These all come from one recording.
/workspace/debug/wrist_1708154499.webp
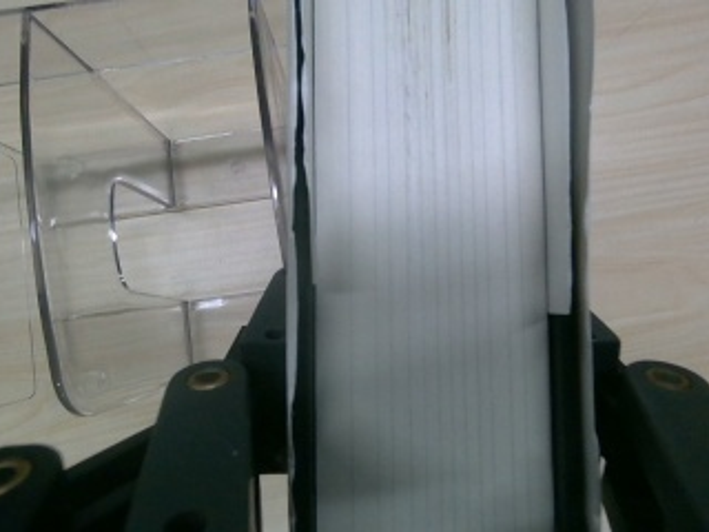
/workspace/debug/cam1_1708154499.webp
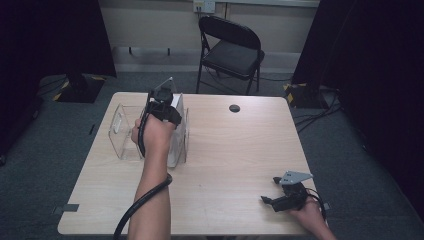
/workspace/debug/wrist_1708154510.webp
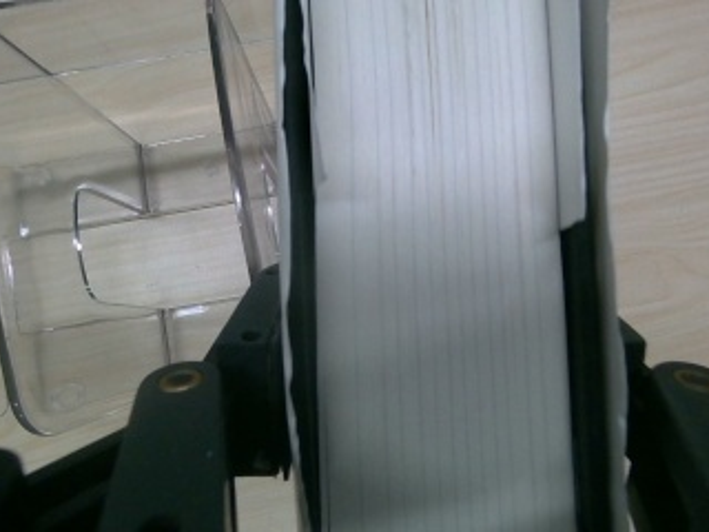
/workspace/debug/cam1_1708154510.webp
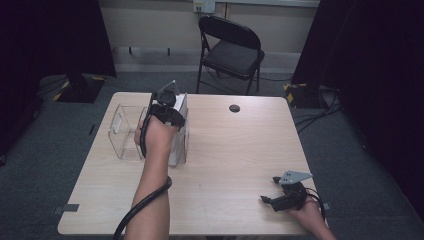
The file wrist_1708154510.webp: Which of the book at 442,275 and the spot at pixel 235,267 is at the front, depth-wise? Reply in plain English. Out of the book at 442,275 and the spot at pixel 235,267, closest to the camera is the book at 442,275.
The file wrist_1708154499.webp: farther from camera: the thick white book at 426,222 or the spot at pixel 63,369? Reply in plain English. Ranking the thick white book at 426,222 and the spot at pixel 63,369 by depth, the farther comes out as the spot at pixel 63,369.
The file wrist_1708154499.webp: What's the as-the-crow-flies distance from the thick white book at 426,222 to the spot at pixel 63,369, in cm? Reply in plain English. As the crow flies, the thick white book at 426,222 to the spot at pixel 63,369 is 15.1 cm.
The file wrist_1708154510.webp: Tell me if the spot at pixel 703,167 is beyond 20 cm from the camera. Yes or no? yes
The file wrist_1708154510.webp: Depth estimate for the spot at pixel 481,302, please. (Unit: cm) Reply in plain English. In camera coordinates, the spot at pixel 481,302 has a depth of 7.0 cm.
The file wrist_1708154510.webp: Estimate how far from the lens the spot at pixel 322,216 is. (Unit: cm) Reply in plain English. Measured from the camera, the spot at pixel 322,216 is 7.1 cm away.
